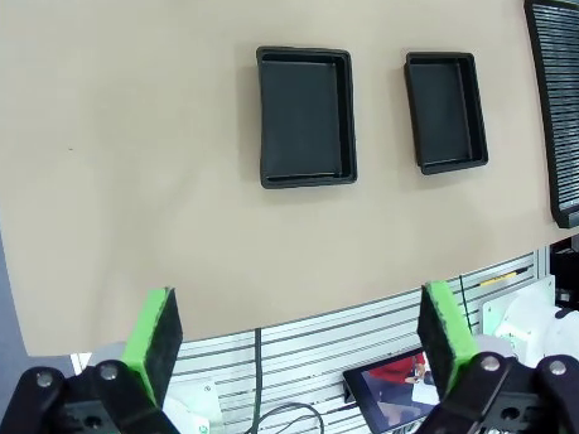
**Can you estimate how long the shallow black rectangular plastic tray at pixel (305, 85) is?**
Roughly 7.4 inches

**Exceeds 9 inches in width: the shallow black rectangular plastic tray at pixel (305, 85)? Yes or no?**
No

